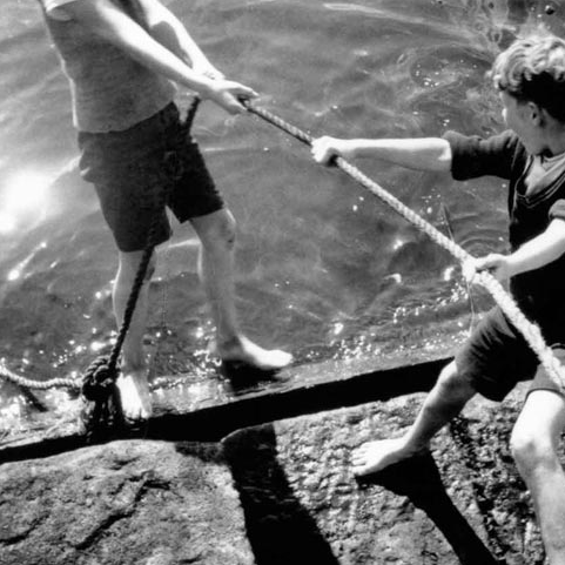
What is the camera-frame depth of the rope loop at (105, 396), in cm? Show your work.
Edge pixels: (97, 358), (108, 434)
Real size parallel to the image plane ≈ 29.2 cm
Apparent size = √((108 - 97)² + (434 - 358)²) = 77 px
Focal length ≈ 1150 px
Depth = focal length · real size / apparent size = 1150 · 29.2 / 77 = 436.1 cm
